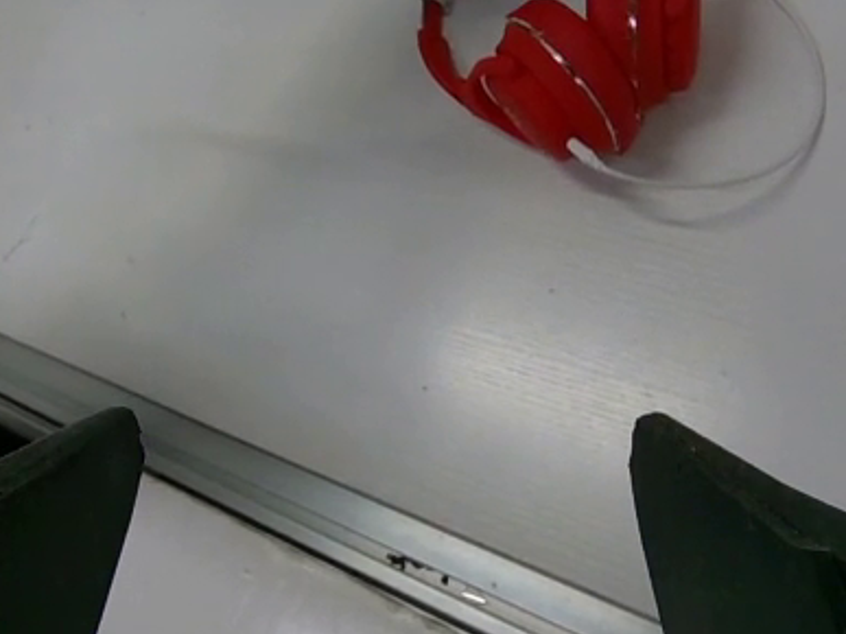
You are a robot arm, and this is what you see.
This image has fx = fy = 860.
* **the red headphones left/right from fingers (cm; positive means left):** -7
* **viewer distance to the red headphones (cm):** 40
